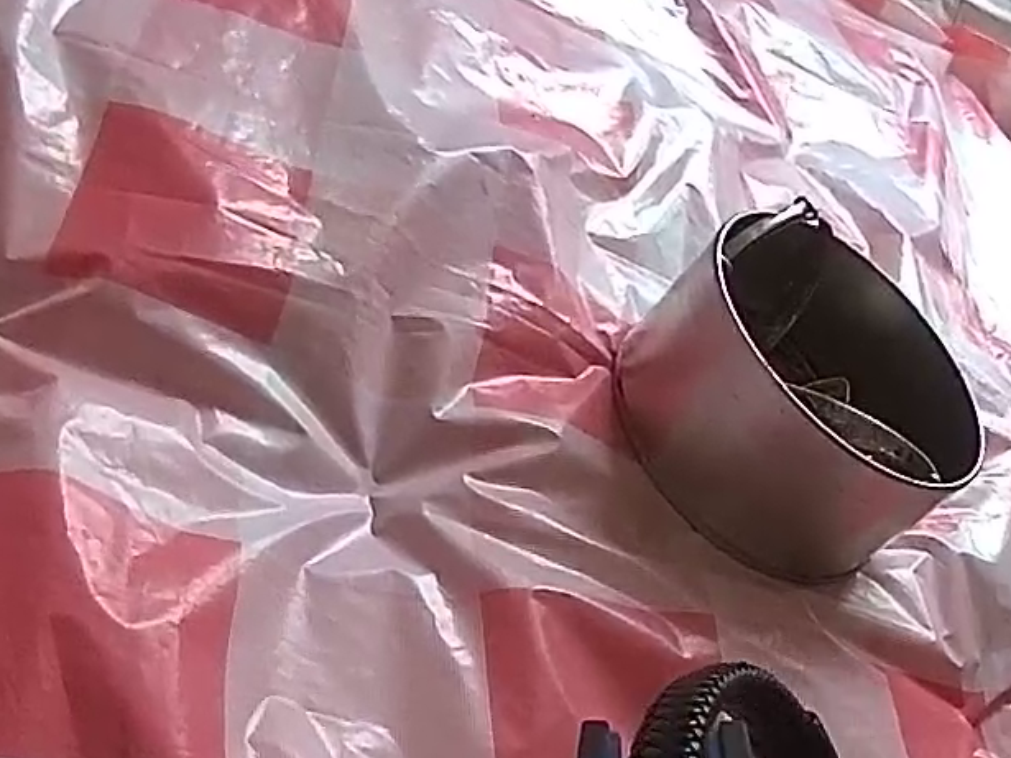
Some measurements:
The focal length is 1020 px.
[request] Can I get the width of the metal tin? Use cm.
[reply] 8.8 centimeters.
[request] nearer the camera? the metal tin or the red-and-white checked plastic sheet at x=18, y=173
[reply] The red-and-white checked plastic sheet.
